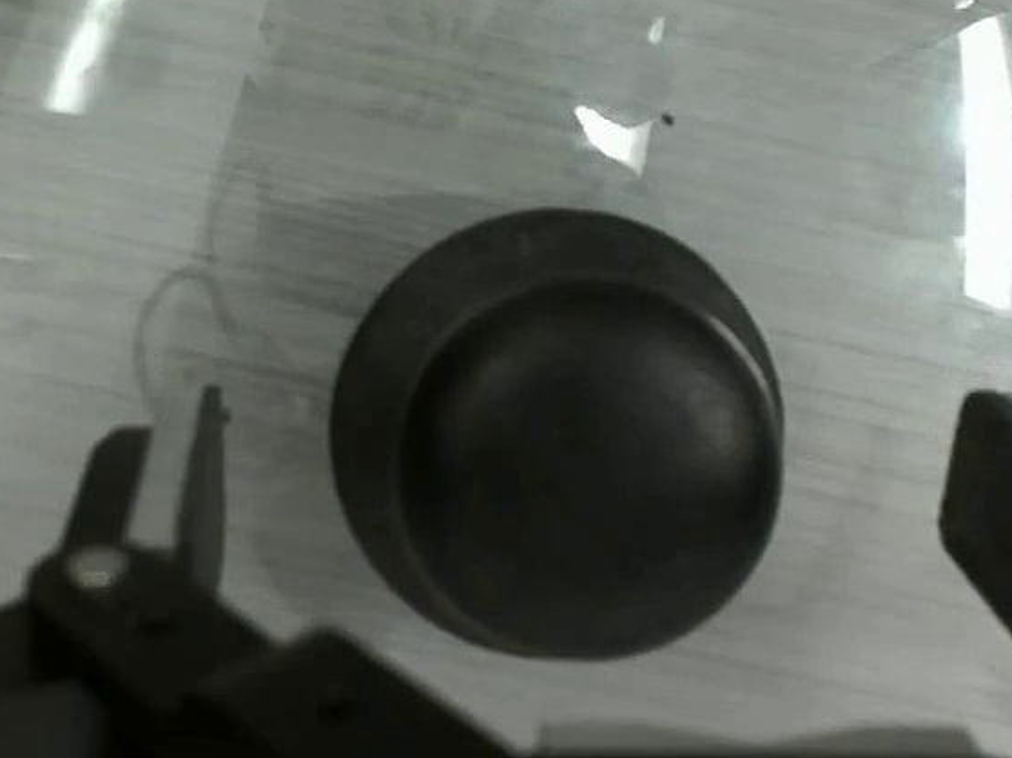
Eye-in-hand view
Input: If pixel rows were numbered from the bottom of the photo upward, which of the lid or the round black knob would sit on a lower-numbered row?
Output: The round black knob.
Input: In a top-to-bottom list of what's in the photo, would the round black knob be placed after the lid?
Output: Yes.
